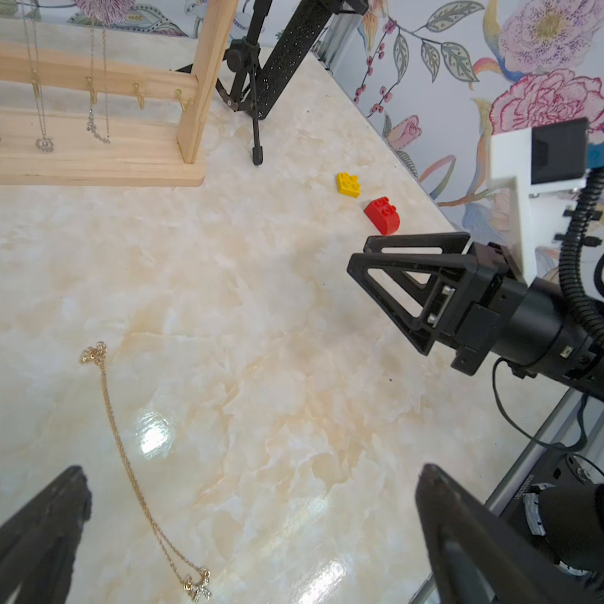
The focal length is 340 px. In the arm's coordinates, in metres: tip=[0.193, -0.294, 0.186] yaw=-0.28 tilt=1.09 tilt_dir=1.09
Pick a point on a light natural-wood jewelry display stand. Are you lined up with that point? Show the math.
Light natural-wood jewelry display stand: at (68, 168)
Spot straight below the gripper: (162, 513)
Gap right in the picture ≈ -0.132 m
Gap up in the picture ≈ 0.267 m
Picture right, in the arm's axes = (cos(yaw), sin(yaw)) = (cos(-0.28), sin(-0.28)) = (0.961, -0.276)
Picture up, in the arm's axes = (-sin(yaw), cos(yaw)) = (0.276, 0.961)
Move = gap right × picture right + gap up × picture up = -0.132 × (0.961, -0.276) + 0.267 × (0.276, 0.961) = (-0.053, 0.293) m
New position = tip + move = (0.193, -0.294) + (-0.053, 0.293) = (0.140, -0.001) m
Distance to move = √((-0.053)² + 0.293²) = 0.298 m
Lined up (within 0.02 m)? 0.298 ≥ 0.02, so no
